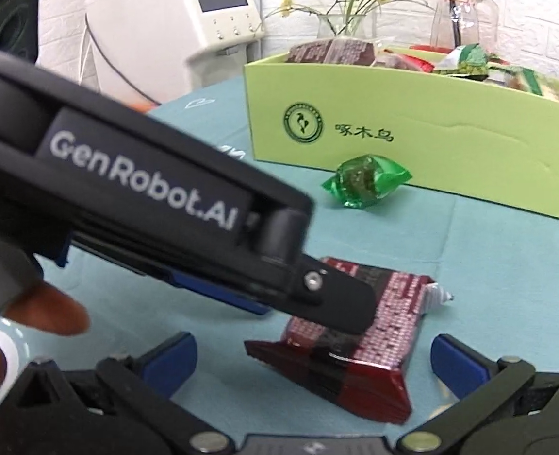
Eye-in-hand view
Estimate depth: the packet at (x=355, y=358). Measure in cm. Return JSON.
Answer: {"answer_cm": 12}
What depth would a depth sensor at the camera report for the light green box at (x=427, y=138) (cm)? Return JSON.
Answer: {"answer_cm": 25}
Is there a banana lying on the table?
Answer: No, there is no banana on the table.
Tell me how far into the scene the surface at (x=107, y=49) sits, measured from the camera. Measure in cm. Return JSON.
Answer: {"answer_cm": 83}
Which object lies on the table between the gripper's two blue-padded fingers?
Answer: A dark red snack packet
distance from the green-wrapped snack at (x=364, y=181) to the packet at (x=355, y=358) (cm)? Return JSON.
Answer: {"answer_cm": 14}
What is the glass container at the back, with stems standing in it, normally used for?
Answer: Holding flowers or plants
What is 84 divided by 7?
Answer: 12
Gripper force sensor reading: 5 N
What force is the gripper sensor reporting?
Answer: 5 N
